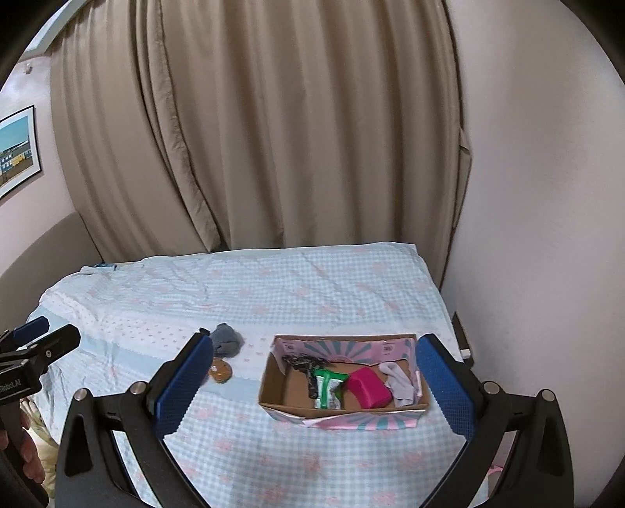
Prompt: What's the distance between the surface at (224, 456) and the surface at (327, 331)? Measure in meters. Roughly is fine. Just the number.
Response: 0.42

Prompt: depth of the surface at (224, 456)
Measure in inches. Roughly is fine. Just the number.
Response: 14

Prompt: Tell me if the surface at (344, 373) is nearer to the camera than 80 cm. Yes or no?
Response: Yes.

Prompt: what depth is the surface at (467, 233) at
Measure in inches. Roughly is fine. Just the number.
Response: 28

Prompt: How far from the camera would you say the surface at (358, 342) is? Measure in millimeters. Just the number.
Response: 485

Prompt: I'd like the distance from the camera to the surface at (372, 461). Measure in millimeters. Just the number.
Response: 334

